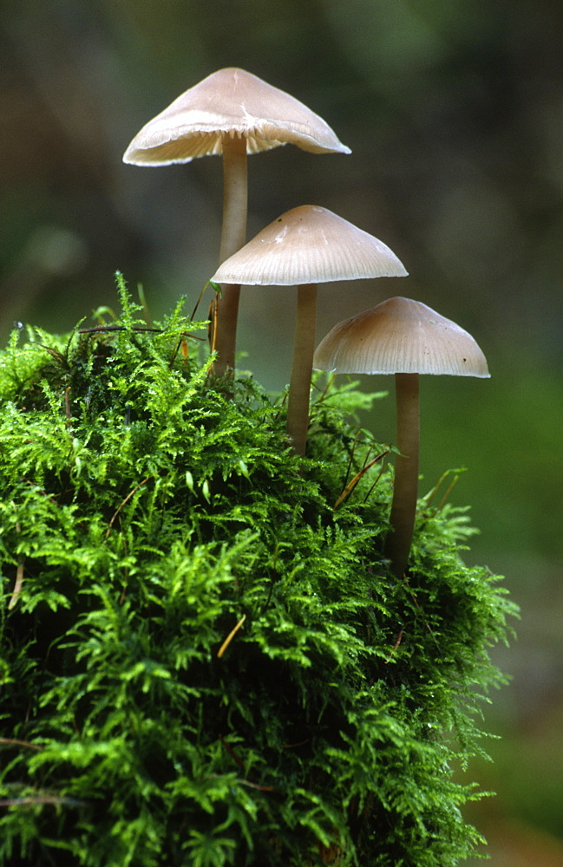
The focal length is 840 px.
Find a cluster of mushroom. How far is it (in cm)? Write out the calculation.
Position in the image: (307, 265)
Endpoints: (196, 85), (408, 557)
Size in the image = √((408 - 196)² + (557 - 85)²) = 517 px
True size ≈ 10.2 cm
Depth = focal length × true size / size in the image = 840 × 10.2 / 517 = 16.6 cm
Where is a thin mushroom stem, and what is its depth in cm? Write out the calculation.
Position in the image: (231, 248)
Endpoints: (222, 374), (238, 137)
Size in the image = √((238 - 222)² + (374 - 137)²) = 238 px
True size ≈ 5.2 cm
Depth = focal length × true size / size in the image = 840 × 5.2 / 238 = 18.4 cm
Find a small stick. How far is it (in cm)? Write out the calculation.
Position in the image: (124, 503)
Endpoints: (105, 537), (147, 476)
Size in the image = √((147 - 105)² + (537 - 476)²) = 74 px
True size ≈ 1.2 cm
Depth = focal length × true size / size in the image = 840 × 1.2 / 74 = 13.6 cm
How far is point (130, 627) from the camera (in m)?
0.127
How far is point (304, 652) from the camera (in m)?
0.135
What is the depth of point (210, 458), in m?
0.149
